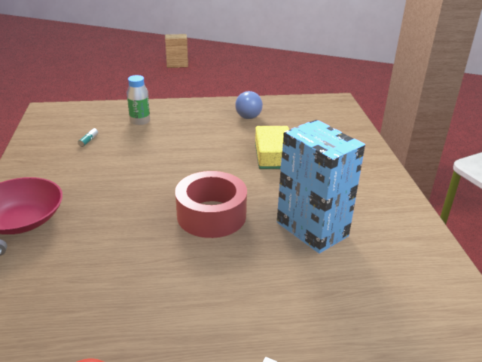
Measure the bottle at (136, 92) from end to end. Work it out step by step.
Real span ≈ 10.0 cm
Edges: (135, 75), (140, 125)
Span in the image = sqrt((140 - 135)^2 + (125 - 75)^2) = 50 px
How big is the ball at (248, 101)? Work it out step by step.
Real span ≈ 5.5 cm
Edges: (248, 91), (248, 118)
Span in the image = 118 - 91 = 27 px
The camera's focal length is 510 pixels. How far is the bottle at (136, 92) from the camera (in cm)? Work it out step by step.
Depth = focal length * real span / span in the image = 510 * 10.0 / 50 = 102.0 cm
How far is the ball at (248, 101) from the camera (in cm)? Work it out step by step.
Depth = focal length * real span / span in the image = 510 * 5.5 / 27 = 103.9 cm
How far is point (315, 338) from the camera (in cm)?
60.2
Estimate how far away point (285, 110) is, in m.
1.114
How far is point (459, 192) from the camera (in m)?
2.432
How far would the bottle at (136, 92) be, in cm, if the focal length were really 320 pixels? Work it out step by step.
Depth = focal length * real span / span in the image = 320 * 10.0 / 50 = 64.0 cm
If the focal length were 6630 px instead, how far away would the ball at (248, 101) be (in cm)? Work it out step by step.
Depth = focal length * real span / span in the image = 6630 * 5.5 / 27 = 1350.6 cm
